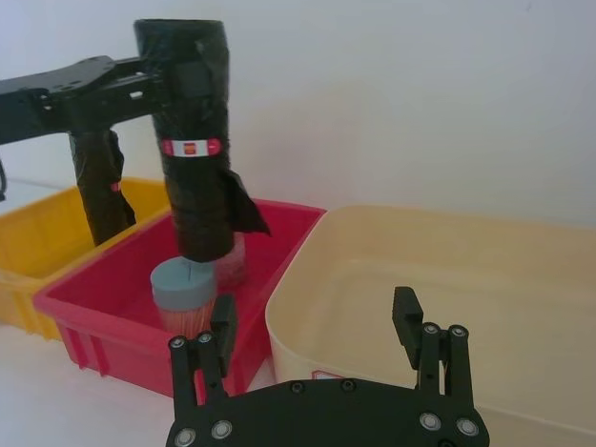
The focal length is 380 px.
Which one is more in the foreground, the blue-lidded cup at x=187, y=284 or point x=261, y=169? The blue-lidded cup at x=187, y=284, it seems.
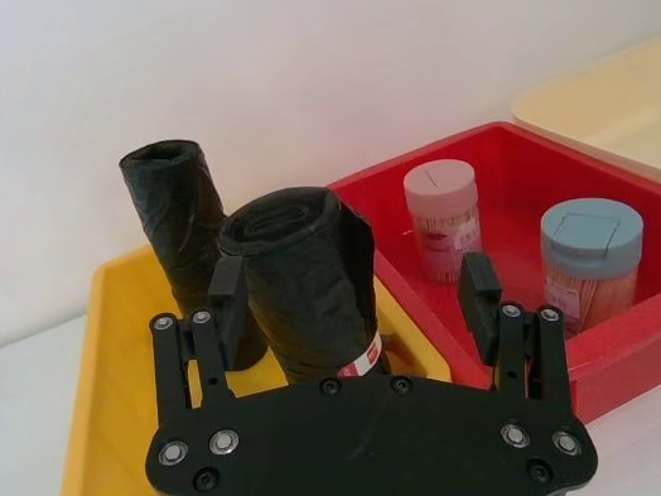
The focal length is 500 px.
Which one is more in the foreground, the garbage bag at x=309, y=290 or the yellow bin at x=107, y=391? The garbage bag, it seems.
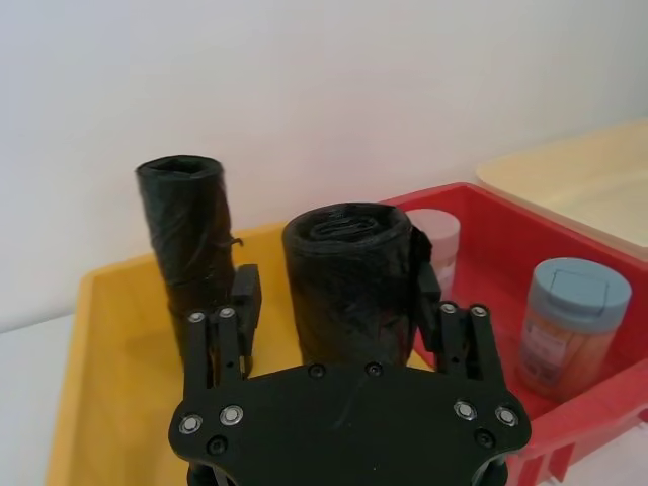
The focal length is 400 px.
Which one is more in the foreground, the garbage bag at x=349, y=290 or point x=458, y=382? Point x=458, y=382, it seems.
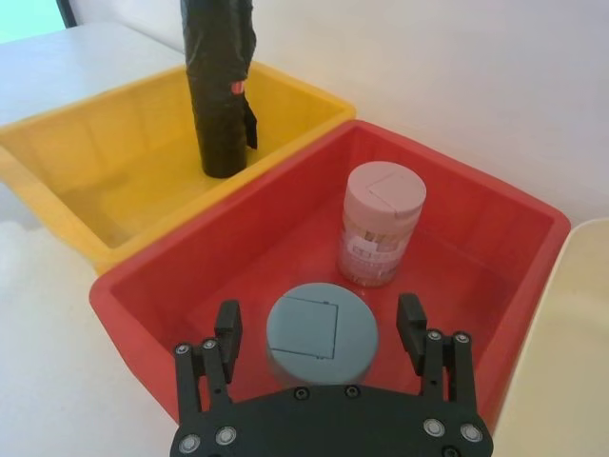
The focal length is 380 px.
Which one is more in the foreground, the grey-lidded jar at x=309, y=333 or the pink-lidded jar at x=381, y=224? The grey-lidded jar, it seems.
